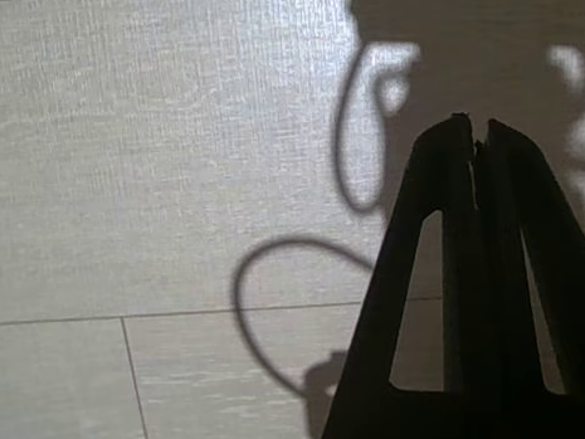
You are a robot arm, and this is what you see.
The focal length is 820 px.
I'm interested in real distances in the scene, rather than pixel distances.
- the spot at pixel <252, 335> to the spot at pixel <103, 141> dist: 148 mm.
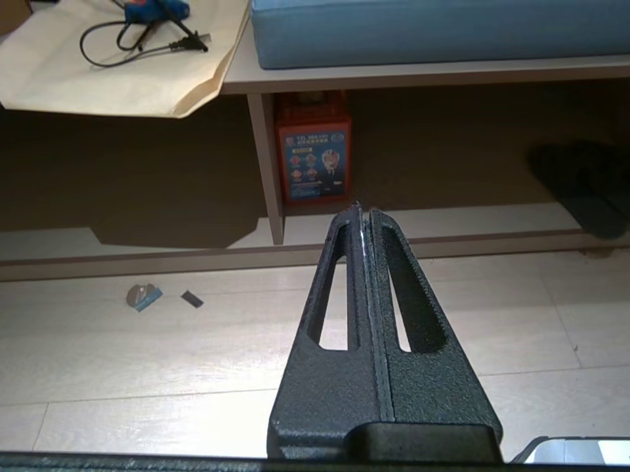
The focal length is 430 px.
- the spot at pixel <560, 393> to the spot at pixel <256, 214> dist: 643 mm.
